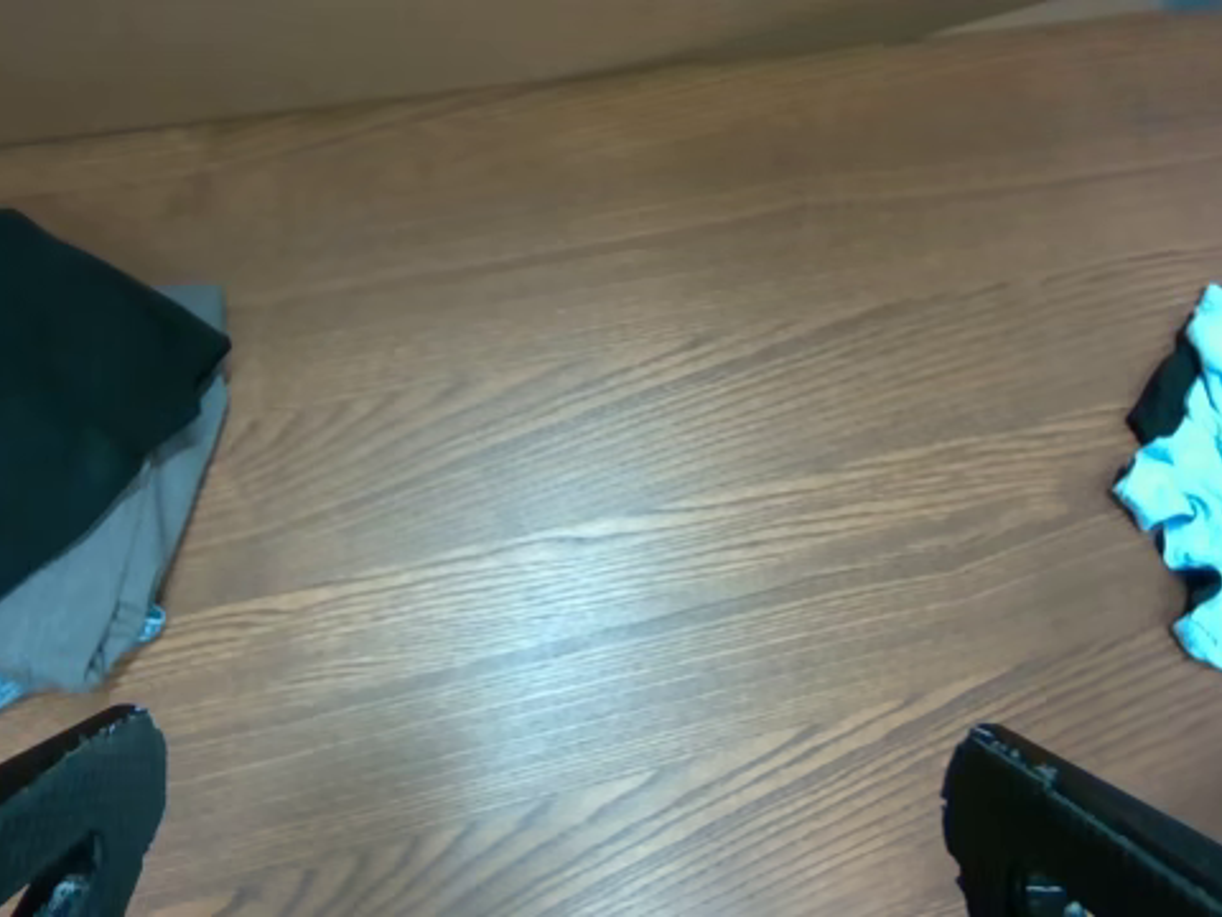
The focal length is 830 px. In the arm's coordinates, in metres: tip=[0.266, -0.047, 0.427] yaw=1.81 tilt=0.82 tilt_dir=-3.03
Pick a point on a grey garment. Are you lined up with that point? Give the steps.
Grey garment: pixel (126, 574)
Where the gripper would land if it went straight down: (461, 767)
Error right in the picture ≈ -0.192 m
Error up in the picture ≈ 0.098 m
Picture right, in the arm's axes = (cos(yaw), sin(yaw)) = (cos(1.81), sin(1.81)) = (-0.237, 0.972)
Picture up, in the arm's axes = (-sin(yaw), cos(yaw)) = (-0.972, -0.237)
Move = error right × picture right + error up × picture up = -0.192 × (-0.237, 0.972) + 0.098 × (-0.972, -0.237) = (-0.050, -0.210) m
Goal = tip + move = (0.266, -0.047) + (-0.050, -0.210) = (0.216, -0.257) m
Distance to move = √((-0.050)² + (-0.210)²) = 0.216 m
Lined up (within 0.02 m)? 0.216 ≥ 0.02, so no
